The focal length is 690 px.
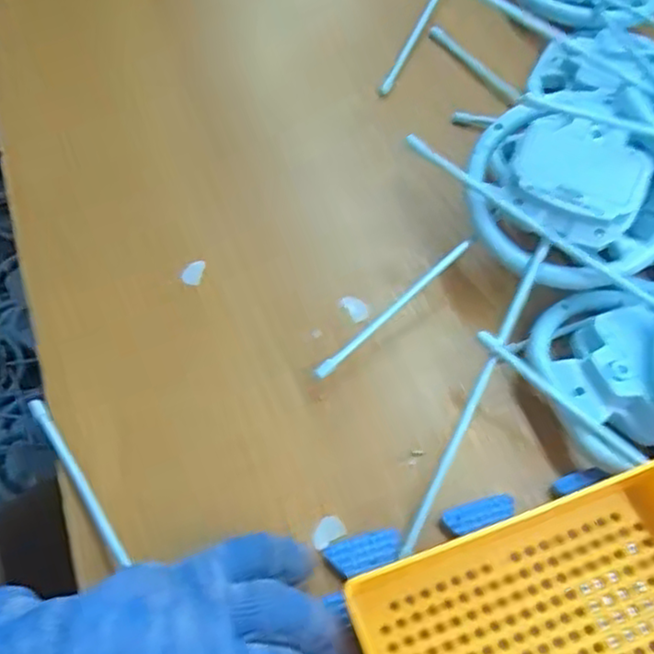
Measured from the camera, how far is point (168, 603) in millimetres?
249

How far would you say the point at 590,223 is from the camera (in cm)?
34.7

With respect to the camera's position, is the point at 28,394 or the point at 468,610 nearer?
the point at 468,610

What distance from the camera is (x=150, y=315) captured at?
1.234 ft

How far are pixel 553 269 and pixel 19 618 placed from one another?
284 mm

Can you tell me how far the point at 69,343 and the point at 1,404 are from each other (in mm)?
595

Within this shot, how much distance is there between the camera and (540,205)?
348mm

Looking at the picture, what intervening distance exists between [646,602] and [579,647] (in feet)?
0.114

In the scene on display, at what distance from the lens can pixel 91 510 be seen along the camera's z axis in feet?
1.055

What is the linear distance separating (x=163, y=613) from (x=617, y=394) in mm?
219

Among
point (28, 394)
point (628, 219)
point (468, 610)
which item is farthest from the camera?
point (28, 394)

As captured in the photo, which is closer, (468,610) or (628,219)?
(468,610)

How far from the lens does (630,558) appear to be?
0.305 m

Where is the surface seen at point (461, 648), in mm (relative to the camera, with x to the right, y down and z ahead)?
(54, 129, 285)

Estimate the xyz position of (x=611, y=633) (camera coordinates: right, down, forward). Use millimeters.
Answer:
(114, 124, 289)

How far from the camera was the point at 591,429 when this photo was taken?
331 mm

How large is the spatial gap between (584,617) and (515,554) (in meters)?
0.035

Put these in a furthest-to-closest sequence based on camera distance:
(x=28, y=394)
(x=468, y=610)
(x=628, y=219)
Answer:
1. (x=28, y=394)
2. (x=628, y=219)
3. (x=468, y=610)

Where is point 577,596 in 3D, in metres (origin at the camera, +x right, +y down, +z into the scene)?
(0.103, 0.112, 0.296)

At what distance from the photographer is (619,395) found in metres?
0.325

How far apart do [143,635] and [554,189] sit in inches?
10.59

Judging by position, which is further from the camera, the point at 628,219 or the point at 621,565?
the point at 628,219

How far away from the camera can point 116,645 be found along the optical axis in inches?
9.16
